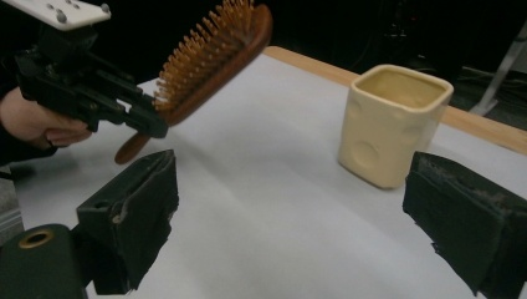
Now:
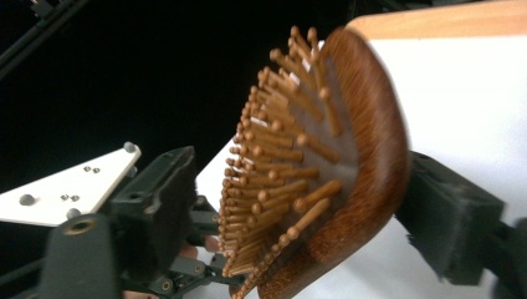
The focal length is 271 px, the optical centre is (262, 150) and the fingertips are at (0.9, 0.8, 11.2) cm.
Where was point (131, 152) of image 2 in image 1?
[104, 12]
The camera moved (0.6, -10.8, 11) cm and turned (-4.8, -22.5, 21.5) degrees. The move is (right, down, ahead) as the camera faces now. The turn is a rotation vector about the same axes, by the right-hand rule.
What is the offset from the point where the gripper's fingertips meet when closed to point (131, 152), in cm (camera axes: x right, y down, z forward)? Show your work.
In image 1: (104, 12)
Lens distortion: small
With the camera's turn undone = (104, 12) rotated by (4.8, 22.5, -21.5) degrees = (184, 49)
Disparity in y = 49 - 152 = -103 px
Pixels from centre = 49 - 150 = -101 px
Depth = (focal length * move down - pixels from centre * move ahead) / disparity = (271 * (-10.8) - (-101) * 11) / (-103) = (-2926.8 - (-1111)) / (-103) = -1815.8 / (-103) = 17.6 cm
Right of the camera = (x - centre x) * depth / focal length = (131 - 262) * 17.6 / 271 = -8.5 cm
Down from the camera = (y - centre y) * depth / focal length = (152 - 150) * 17.6 / 271 = 0.1 cm
Offset = (right, down, depth) - fingertips = (-8.5, 0.1, 17.6) - (0.9, 0.8, 11.2) = (-9.4, -0.7, 6.4) cm
Between the fingers? no
